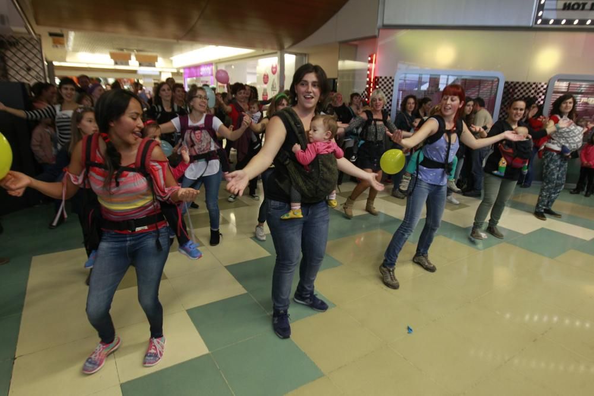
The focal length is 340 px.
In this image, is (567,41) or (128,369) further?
(567,41)

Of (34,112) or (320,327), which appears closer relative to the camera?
(320,327)

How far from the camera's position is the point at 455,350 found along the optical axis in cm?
251

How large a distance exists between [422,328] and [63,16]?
11.9 meters

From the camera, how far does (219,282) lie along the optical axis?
131 inches

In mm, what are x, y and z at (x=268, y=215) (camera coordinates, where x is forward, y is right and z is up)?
(2314, -192, -121)

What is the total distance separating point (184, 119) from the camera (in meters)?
3.63

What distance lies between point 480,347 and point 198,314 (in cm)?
222

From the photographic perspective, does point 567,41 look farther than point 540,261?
Yes

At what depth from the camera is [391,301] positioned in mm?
3102

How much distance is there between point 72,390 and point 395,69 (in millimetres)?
8987

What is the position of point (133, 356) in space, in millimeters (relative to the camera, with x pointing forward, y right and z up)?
(2352, -1128, -1097)

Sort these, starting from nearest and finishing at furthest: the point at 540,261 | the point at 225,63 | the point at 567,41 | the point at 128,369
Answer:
the point at 128,369, the point at 540,261, the point at 567,41, the point at 225,63

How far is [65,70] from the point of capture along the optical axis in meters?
24.6

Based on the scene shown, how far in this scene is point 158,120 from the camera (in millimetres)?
4992

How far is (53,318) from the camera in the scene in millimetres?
2723

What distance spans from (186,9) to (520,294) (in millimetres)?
10054

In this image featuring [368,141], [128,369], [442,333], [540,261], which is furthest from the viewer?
[368,141]

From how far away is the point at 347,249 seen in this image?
4.15 meters

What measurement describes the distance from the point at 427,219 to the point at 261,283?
1.81 metres

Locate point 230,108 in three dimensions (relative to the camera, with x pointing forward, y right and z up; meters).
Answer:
(5.54, -1.08, 1.46)

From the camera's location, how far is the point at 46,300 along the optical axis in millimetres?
2949

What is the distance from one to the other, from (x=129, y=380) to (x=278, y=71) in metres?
12.4
